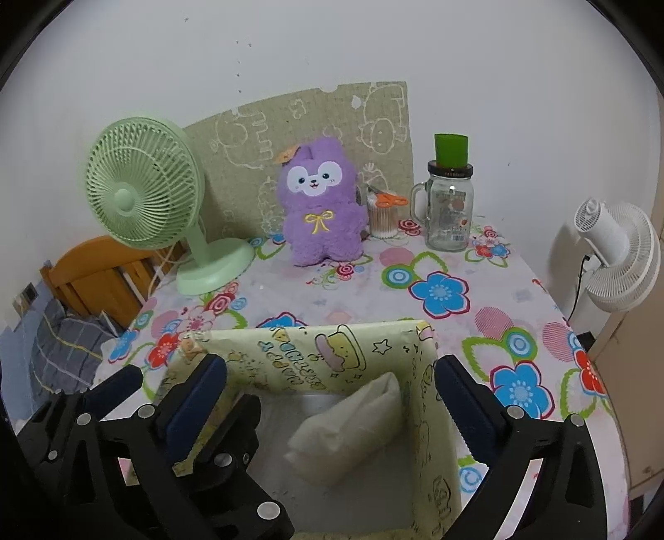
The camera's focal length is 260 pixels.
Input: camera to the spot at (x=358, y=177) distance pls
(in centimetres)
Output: 46.2
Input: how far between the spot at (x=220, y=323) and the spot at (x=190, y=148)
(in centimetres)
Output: 24.7
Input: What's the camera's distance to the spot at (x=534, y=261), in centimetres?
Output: 54.5
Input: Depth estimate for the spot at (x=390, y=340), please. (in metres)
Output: 0.172
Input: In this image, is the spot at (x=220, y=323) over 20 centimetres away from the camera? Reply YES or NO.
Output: YES
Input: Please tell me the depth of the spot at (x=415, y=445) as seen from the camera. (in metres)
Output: 0.157
